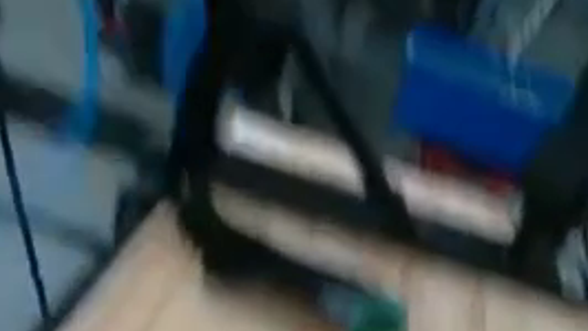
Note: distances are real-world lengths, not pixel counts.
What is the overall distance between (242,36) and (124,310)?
26.1cm

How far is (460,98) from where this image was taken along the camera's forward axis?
2.03m

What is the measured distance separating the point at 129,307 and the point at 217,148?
236mm

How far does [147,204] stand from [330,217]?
0.573ft

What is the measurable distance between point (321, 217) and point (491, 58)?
179.1 centimetres

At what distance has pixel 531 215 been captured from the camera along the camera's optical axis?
2.292 feet

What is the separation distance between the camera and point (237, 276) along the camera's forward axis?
0.59 metres

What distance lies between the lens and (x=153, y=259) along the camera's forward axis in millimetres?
603

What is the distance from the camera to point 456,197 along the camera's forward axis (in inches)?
33.43

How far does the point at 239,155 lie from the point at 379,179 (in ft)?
0.53

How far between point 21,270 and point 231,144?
1.11 metres

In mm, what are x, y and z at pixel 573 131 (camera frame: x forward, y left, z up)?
(650, -264, 33)

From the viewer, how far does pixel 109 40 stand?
2.68 metres

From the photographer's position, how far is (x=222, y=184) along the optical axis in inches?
28.52

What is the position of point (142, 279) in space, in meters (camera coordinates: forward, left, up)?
(0.577, 0.116, -0.090)

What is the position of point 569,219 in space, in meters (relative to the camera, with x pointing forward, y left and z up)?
(0.677, -0.273, -0.053)

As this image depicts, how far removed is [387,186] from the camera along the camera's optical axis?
0.69 metres

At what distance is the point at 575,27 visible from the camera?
16.943 ft
